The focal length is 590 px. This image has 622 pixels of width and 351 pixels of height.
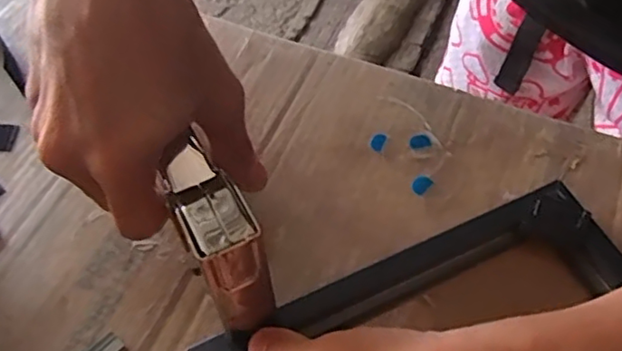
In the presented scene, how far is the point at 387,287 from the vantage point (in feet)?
0.929

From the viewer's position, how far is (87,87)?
0.712 ft

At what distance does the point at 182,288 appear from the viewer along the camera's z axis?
0.973 ft

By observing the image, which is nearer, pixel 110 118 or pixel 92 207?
pixel 110 118

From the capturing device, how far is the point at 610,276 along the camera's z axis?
271 millimetres

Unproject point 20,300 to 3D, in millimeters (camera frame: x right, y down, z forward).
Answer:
(-140, 60, 290)

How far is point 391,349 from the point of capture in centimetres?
20.1

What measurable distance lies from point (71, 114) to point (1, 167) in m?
0.145

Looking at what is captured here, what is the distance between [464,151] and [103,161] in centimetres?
19.7

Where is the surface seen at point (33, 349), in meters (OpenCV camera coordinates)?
(-0.128, 0.080, 0.277)

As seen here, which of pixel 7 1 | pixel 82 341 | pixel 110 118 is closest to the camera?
pixel 110 118

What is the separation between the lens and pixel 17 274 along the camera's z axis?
0.299 m

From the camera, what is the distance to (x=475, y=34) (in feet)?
1.821

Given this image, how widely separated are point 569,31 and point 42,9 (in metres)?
0.395

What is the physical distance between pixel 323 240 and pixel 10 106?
0.688ft

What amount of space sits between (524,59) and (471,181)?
0.251 metres

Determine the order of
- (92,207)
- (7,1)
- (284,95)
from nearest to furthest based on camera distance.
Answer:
1. (92,207)
2. (284,95)
3. (7,1)

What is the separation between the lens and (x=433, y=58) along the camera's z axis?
1.433 m

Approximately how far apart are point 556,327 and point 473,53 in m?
0.419

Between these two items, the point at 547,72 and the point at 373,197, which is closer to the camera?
the point at 373,197

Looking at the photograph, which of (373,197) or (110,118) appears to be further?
(373,197)

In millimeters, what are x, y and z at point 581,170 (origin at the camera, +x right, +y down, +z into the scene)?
(149, -2, 318)

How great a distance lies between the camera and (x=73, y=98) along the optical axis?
21.8 cm
